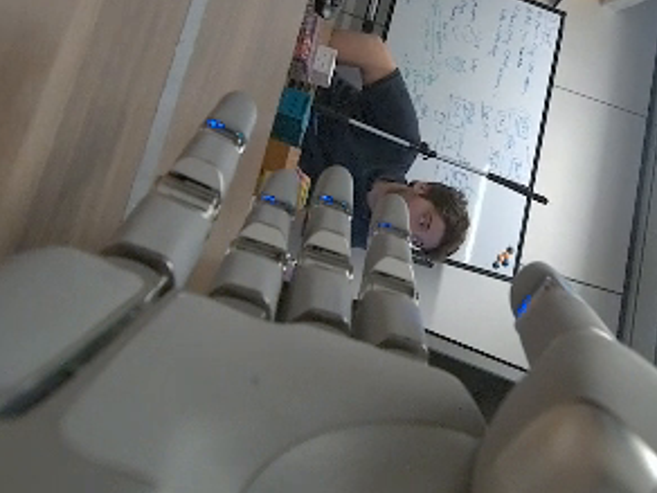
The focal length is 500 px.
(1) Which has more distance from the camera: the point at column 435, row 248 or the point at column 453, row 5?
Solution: the point at column 453, row 5
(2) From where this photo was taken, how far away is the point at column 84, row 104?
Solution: 0.17 meters
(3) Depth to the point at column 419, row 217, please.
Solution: 1.43 meters
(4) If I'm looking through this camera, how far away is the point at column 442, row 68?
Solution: 2.06 meters
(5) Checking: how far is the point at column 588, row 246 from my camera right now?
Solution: 2.25 meters
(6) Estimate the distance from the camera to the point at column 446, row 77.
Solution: 2.06 meters
